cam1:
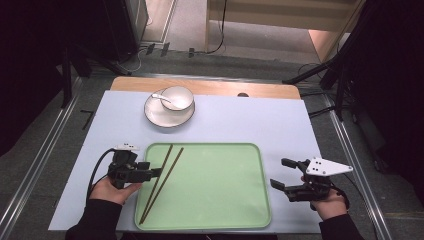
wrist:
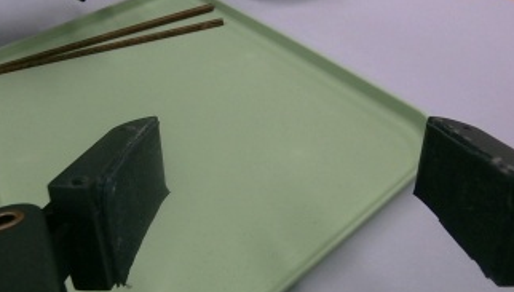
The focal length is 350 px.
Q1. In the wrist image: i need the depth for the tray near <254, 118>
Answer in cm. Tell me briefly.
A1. Estimated at 26.4 cm.

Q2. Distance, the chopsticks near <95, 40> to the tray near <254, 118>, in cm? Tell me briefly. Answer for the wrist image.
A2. Somewhere around 22.2 cm.

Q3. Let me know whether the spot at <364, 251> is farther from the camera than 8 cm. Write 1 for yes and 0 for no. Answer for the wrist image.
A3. 1

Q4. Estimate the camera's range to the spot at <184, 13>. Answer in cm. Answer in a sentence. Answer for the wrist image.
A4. It's 38.8 cm away.

